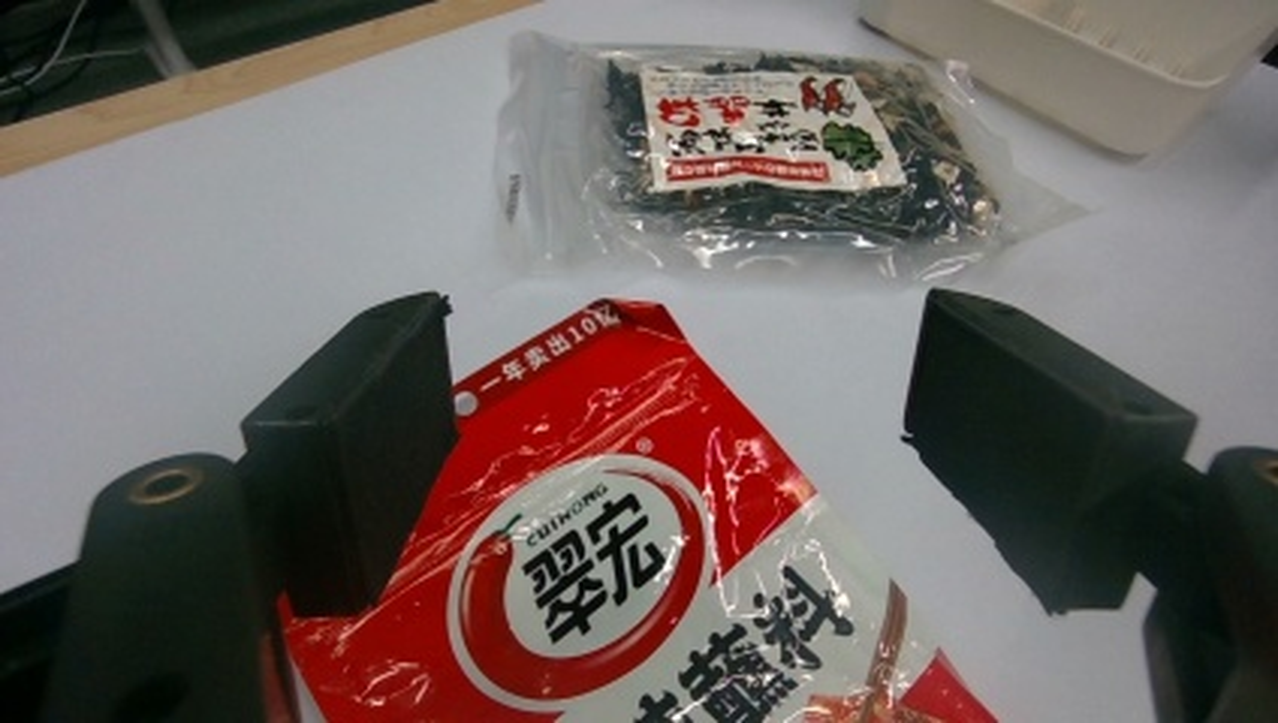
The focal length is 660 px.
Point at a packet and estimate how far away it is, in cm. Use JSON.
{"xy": [733, 158], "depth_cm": 31.1}
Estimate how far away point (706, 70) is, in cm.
36.3
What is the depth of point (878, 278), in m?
0.303
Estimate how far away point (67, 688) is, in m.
0.047
